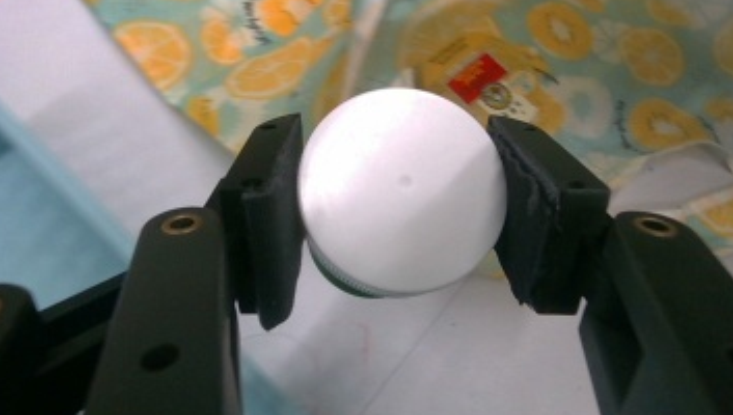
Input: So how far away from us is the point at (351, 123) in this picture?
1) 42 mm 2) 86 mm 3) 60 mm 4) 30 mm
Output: 2
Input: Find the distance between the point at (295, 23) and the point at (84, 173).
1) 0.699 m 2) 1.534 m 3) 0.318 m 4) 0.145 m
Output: 4
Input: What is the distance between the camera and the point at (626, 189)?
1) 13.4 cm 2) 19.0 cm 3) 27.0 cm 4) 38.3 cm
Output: 3
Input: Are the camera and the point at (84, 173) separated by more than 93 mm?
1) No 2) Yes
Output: 2
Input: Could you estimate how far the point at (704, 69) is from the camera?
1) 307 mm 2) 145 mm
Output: 1
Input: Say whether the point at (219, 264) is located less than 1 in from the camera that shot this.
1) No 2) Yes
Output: 1
